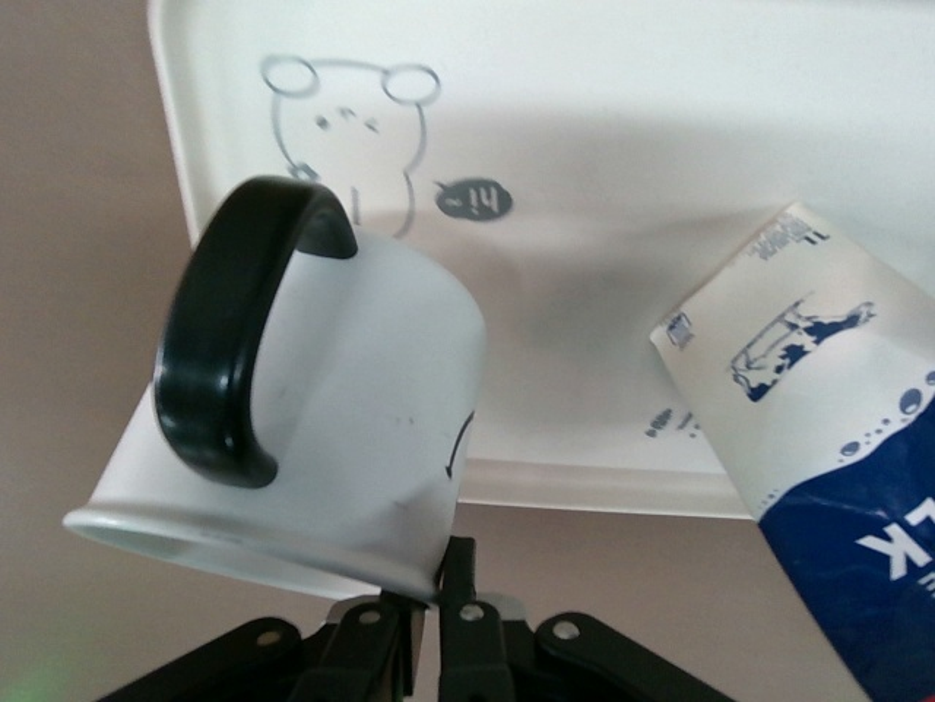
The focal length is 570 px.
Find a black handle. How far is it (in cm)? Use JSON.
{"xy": [271, 218], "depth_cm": 9.8}
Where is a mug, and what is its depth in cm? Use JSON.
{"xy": [289, 452], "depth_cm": 11.6}
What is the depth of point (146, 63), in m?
0.193
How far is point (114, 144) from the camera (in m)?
0.206
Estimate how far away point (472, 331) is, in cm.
16.0
